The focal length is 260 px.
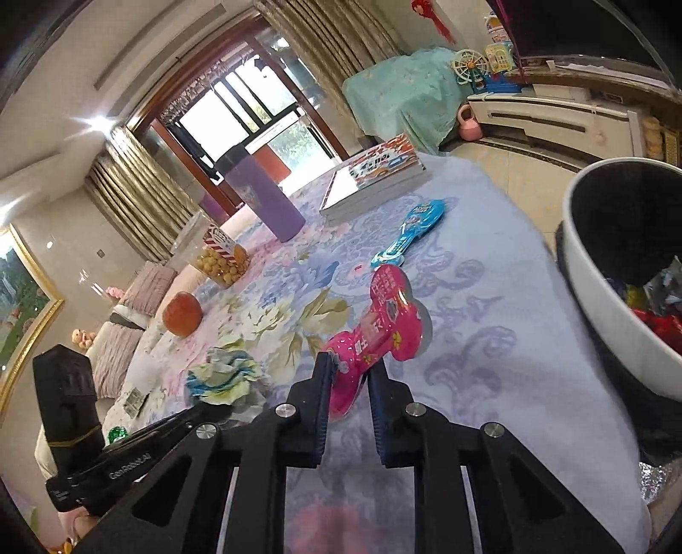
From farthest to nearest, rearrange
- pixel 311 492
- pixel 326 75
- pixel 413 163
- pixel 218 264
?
pixel 326 75
pixel 218 264
pixel 413 163
pixel 311 492

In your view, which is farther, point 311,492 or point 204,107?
point 204,107

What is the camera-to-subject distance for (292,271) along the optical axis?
0.334 m

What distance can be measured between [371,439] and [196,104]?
157.28 inches

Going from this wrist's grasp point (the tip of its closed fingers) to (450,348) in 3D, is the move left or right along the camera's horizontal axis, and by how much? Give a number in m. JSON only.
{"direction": "right", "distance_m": 0.061}

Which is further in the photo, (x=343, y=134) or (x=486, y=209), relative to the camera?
(x=343, y=134)

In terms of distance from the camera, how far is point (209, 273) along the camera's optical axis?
446 millimetres

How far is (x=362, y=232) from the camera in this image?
29.5 centimetres

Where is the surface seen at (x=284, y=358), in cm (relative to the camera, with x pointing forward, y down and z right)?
(22.6, 5.9, -5.4)

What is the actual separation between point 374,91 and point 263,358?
6.434ft

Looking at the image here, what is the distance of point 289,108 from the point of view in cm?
283.9

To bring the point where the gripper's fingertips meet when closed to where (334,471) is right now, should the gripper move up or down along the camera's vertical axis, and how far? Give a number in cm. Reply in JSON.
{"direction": "down", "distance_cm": 7.1}

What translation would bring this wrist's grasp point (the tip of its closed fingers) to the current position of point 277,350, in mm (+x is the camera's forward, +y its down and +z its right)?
(109, 19, -65)

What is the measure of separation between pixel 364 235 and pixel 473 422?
22.4 centimetres

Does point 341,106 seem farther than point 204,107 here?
No

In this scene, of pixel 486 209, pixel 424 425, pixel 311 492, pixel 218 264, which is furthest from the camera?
pixel 218 264

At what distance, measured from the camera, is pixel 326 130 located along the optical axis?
216.1 centimetres

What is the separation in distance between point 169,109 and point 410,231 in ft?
10.981

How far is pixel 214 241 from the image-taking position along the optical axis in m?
0.417

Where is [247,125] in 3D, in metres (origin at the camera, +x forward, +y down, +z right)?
(2.875, -2.284, -1.343)

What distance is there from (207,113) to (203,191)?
1.404 meters

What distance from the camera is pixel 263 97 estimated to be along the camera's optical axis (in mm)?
2683

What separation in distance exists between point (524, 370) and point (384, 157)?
36.9 cm

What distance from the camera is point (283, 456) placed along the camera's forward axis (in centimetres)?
6.4

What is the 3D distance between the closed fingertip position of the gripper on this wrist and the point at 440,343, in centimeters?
6.0

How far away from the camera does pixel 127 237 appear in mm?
2099

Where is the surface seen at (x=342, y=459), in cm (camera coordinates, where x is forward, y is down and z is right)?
(13.4, 10.0, -0.2)
